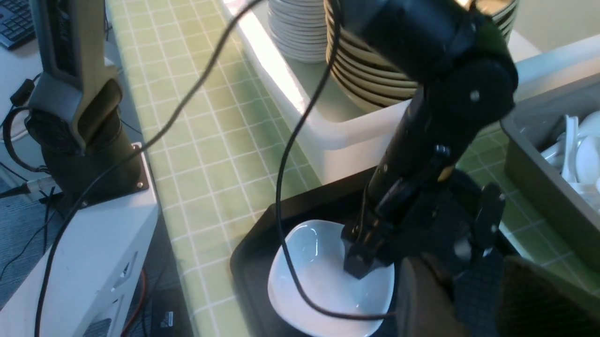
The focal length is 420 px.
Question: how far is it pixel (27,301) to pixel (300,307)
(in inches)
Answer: about 11.0 inches

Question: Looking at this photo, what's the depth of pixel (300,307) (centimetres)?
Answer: about 39.1 centimetres

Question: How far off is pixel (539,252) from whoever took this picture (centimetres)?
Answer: about 44.9 centimetres

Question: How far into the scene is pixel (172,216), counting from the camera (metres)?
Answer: about 0.478 metres

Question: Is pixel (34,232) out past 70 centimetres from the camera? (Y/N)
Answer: Y

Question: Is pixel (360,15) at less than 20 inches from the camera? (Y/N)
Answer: Y

